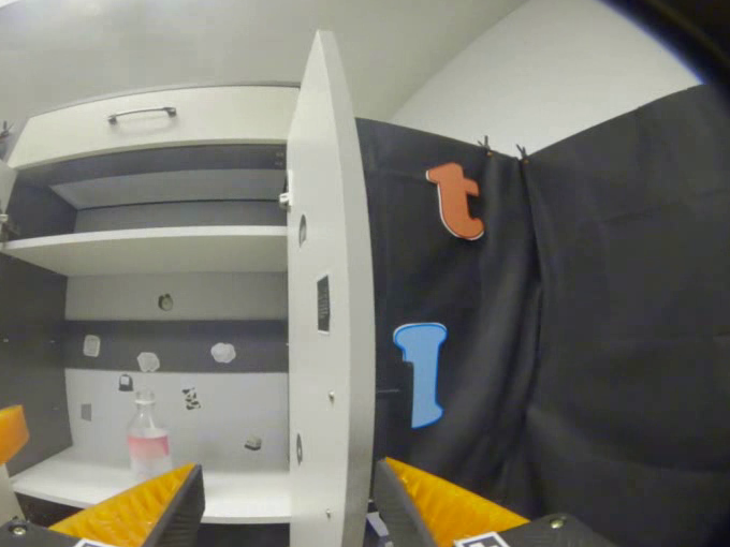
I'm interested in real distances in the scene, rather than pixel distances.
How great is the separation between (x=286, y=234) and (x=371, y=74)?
203.6 cm

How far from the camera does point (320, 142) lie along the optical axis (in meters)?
0.281

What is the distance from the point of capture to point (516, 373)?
98.7 cm

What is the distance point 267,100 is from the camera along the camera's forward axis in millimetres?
538

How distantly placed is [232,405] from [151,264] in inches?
15.25

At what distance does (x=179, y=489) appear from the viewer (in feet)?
0.309

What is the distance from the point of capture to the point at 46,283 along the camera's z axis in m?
0.472

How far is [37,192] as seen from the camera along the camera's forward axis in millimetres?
422

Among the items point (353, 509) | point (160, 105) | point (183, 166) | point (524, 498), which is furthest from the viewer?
point (524, 498)

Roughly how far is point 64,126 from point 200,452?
84.3 centimetres

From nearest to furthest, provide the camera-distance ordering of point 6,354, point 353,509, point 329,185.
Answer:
point 353,509, point 329,185, point 6,354

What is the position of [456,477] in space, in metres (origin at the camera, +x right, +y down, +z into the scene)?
(0.348, 0.726, 0.916)

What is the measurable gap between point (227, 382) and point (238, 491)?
27.6cm

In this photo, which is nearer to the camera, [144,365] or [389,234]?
[144,365]

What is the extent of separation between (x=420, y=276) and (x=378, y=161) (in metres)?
0.421

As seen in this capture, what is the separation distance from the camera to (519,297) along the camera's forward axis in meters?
1.000

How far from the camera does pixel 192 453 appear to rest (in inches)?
23.11

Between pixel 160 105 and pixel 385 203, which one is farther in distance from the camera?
pixel 385 203

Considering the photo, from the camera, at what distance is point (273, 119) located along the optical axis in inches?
20.72

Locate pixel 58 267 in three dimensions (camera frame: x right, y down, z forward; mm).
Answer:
(-596, -43, 482)

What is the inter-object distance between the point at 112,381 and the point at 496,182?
1295 millimetres

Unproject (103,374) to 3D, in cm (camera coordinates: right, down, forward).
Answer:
(-55.9, 23.6, 55.1)
